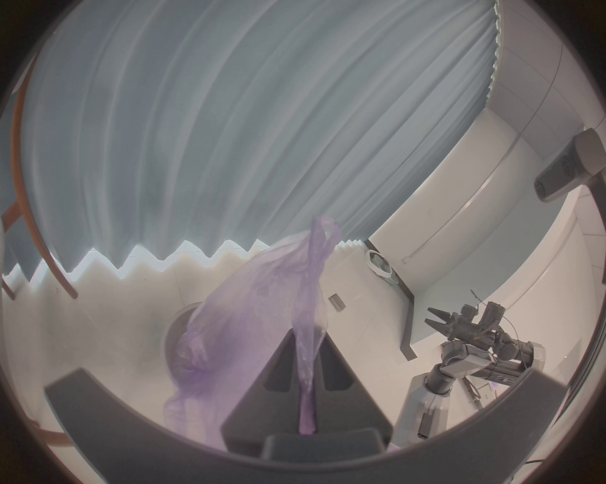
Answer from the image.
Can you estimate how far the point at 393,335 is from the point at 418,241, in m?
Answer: 1.156 m
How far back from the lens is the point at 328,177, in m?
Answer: 0.694 m
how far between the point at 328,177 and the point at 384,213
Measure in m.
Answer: 1.161 m
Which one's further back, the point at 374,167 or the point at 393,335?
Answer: The point at 393,335
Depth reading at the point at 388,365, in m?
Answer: 0.859 m
